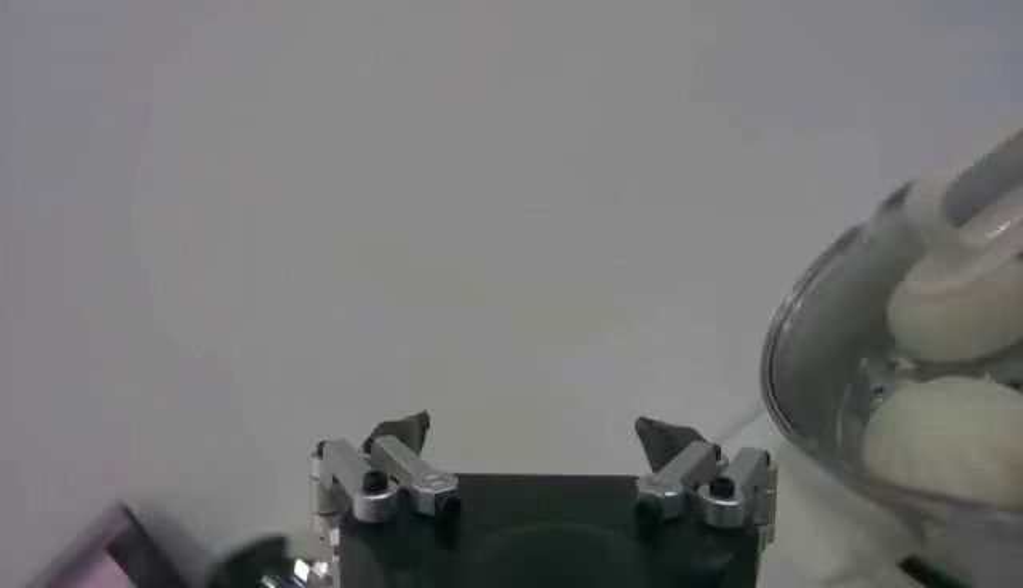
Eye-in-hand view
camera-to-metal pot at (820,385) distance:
0.320 m
